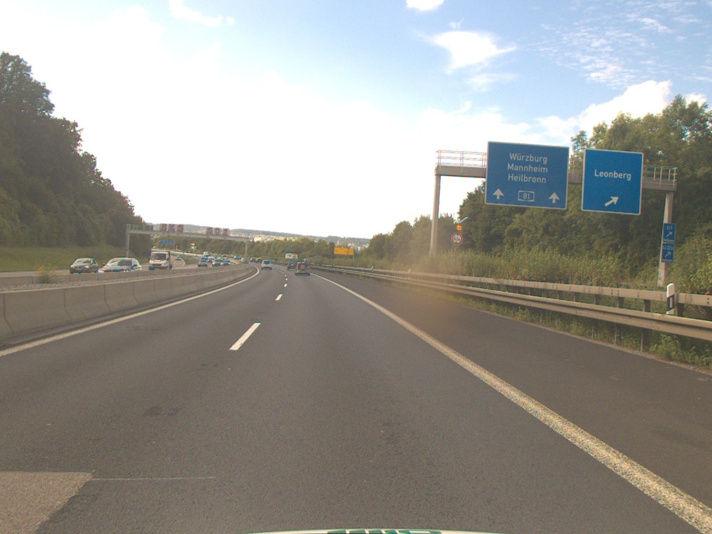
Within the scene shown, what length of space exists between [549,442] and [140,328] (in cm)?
1232

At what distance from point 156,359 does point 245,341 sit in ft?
9.69

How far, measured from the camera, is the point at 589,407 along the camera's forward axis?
803 centimetres

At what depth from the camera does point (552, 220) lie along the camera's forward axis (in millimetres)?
75735

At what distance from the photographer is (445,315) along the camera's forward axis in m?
22.2

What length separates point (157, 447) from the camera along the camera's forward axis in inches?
238

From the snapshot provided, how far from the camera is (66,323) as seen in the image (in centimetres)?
1716

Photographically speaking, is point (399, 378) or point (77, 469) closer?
point (77, 469)

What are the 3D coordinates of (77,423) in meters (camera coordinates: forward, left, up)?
(6.82, 2.66, -1.42)

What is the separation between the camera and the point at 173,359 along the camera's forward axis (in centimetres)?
1138

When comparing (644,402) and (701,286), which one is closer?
(644,402)

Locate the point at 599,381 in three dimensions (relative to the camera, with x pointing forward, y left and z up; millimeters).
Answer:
(9823, -3309, -1486)

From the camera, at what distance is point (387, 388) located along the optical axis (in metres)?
9.02

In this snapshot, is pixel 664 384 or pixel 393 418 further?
pixel 664 384

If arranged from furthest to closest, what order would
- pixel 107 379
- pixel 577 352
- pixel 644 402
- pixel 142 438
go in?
1. pixel 577 352
2. pixel 107 379
3. pixel 644 402
4. pixel 142 438

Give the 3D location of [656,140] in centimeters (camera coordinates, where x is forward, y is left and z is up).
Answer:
(5917, -2465, 985)

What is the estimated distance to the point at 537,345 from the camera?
14113 mm

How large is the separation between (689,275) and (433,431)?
8.46m

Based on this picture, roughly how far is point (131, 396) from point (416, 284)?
37707 millimetres

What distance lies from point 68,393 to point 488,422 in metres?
4.79

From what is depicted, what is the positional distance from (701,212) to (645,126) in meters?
10.8

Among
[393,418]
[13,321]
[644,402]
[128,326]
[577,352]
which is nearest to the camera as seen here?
[393,418]

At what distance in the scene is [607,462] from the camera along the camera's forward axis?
5.66 m
